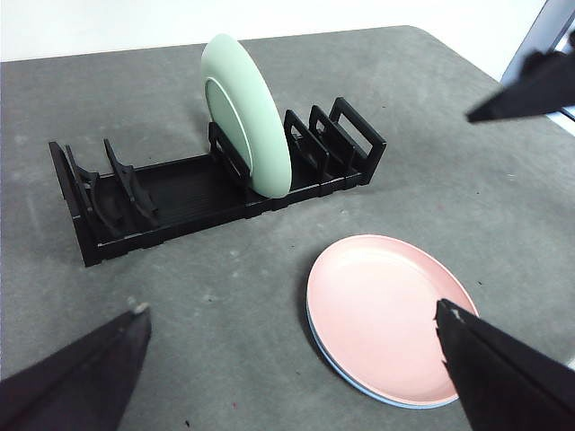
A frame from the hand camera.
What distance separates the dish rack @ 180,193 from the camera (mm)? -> 528 mm.
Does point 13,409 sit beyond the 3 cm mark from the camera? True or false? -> True.
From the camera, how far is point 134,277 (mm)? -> 443 mm.
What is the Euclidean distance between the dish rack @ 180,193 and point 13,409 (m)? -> 0.471 m.
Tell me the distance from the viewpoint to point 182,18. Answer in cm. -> 76.1 cm.
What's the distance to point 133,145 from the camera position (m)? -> 0.581 m.
